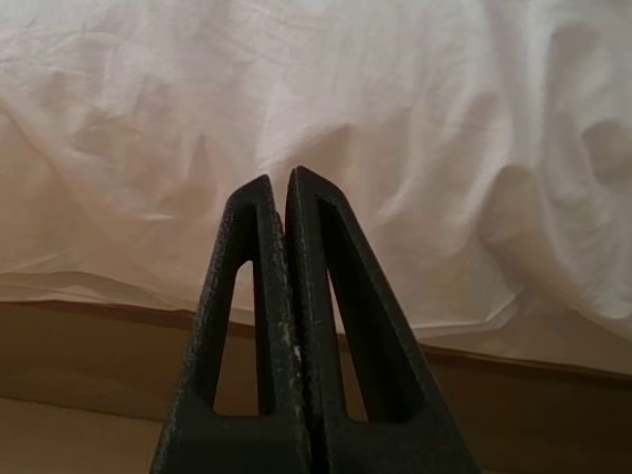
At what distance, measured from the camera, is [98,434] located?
0.868 metres

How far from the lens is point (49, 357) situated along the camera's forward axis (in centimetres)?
80.7

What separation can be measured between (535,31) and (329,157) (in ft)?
0.521

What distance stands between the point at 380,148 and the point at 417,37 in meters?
0.078

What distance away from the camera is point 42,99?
1.486 ft

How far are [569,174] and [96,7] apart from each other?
1.079 ft

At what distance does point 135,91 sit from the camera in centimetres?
46.1

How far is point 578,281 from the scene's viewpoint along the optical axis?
52.0 cm

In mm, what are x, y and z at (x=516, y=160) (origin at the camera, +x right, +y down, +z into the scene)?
(121, -47, 469)

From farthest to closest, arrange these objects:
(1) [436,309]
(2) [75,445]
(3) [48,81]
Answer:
(2) [75,445] → (1) [436,309] → (3) [48,81]

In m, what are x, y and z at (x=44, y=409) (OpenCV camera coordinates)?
(-0.341, 0.217, 0.878)

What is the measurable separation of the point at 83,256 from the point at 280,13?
22.6cm

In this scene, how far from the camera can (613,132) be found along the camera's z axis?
1.642 ft

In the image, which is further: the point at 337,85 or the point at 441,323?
the point at 441,323

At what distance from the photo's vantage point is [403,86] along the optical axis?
0.467 meters

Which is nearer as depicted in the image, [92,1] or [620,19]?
[92,1]

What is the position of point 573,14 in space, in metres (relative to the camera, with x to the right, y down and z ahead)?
(0.167, -0.146, 0.503)

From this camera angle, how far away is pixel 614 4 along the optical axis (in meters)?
0.529

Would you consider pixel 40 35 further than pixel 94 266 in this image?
No

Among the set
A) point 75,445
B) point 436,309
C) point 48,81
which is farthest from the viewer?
point 75,445

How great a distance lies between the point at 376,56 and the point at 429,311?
0.584ft

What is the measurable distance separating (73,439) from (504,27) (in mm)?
674

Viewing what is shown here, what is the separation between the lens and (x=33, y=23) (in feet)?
1.509
